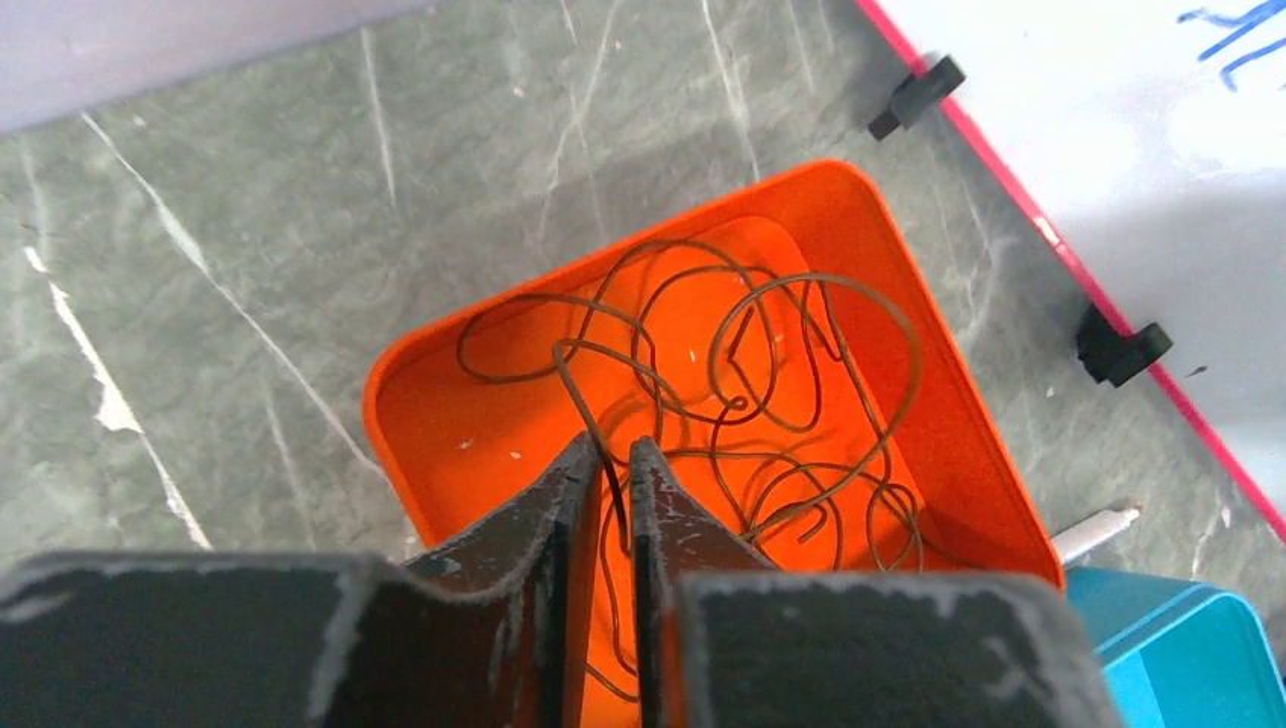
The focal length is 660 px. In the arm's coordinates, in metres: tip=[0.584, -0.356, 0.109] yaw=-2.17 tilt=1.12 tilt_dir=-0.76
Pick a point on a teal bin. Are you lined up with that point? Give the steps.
Teal bin: pixel (1203, 652)
Going straight down, the gripper lands at: (542, 465)
Offset right in the picture ≈ 0.283 m
Offset up in the picture ≈ -0.073 m
Picture right, in the arm's axes = (cos(yaw), sin(yaw)) = (cos(-2.17), sin(-2.17)) = (-0.564, -0.826)
Picture up, in the arm's axes = (-sin(yaw), cos(yaw)) = (0.826, -0.564)
Move = offset right × picture right + offset up × picture up = 0.283 × (-0.564, -0.826) + (-0.073) × (0.826, -0.564) = (-0.220, -0.193) m
Target = tip + move = (0.584, -0.356) + (-0.220, -0.193) = (0.364, -0.549) m
Distance to move = √((-0.220)² + (-0.193)²) = 0.293 m
Lined up (within 0.02 m)? 0.293 ≥ 0.02, so no
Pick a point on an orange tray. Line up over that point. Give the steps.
Orange tray: pixel (466, 433)
Going straight down, the gripper lands at: (542, 465)
Offset right in the picture ≈ -0.028 m
Offset up in the picture ≈ 0.010 m
Picture right, in the arm's axes = (cos(yaw), sin(yaw)) = (cos(-2.17), sin(-2.17)) = (-0.564, -0.826)
Picture up, in the arm's axes = (-sin(yaw), cos(yaw)) = (0.826, -0.564)
Move = offset right × picture right + offset up × picture up = -0.028 × (-0.564, -0.826) + 0.010 × (0.826, -0.564) = (0.024, 0.017) m
Target = tip + move = (0.584, -0.356) + (0.024, 0.017) = (0.608, -0.339) m
Distance to move = √(0.024² + 0.017²) = 0.029 m
Lined up before moving (within 0.02 m)? 0.029 ≥ 0.02, so no
